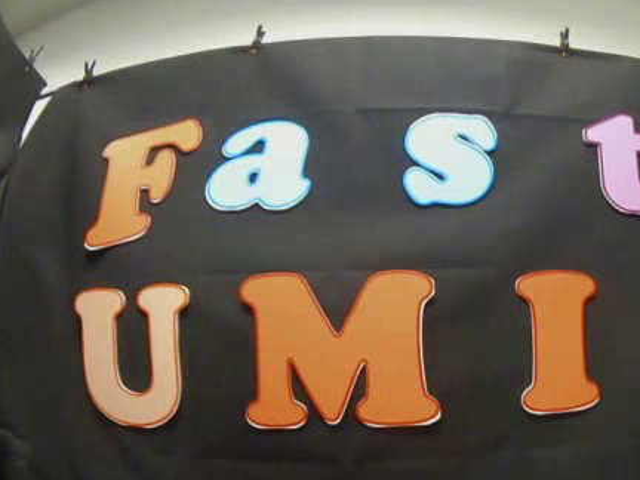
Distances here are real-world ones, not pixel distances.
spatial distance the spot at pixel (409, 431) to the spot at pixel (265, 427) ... 276 millimetres
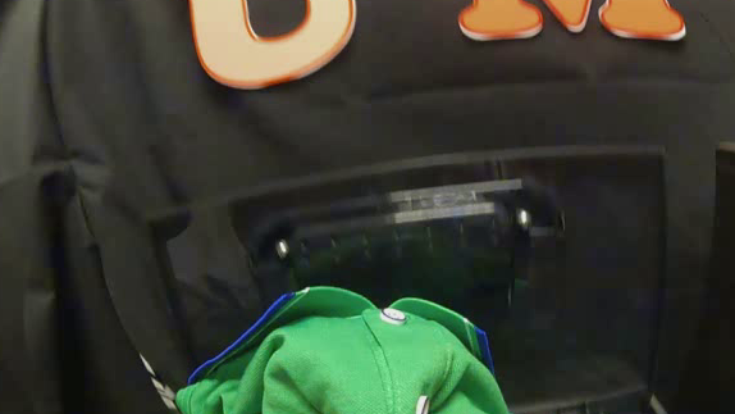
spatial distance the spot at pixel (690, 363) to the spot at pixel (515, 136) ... 427 millimetres
